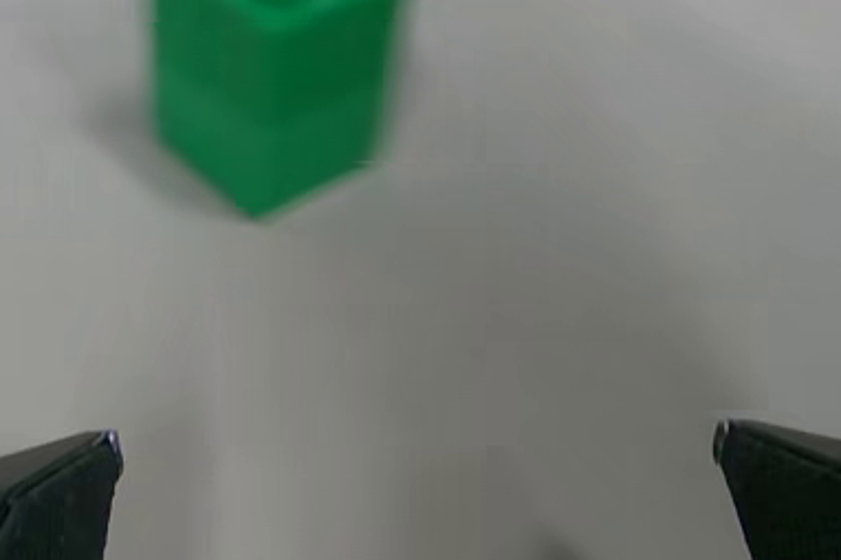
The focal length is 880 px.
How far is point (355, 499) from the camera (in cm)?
13.1
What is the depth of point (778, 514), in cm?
9.0
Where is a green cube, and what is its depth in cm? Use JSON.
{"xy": [276, 69], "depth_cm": 14.3}
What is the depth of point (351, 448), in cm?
13.7
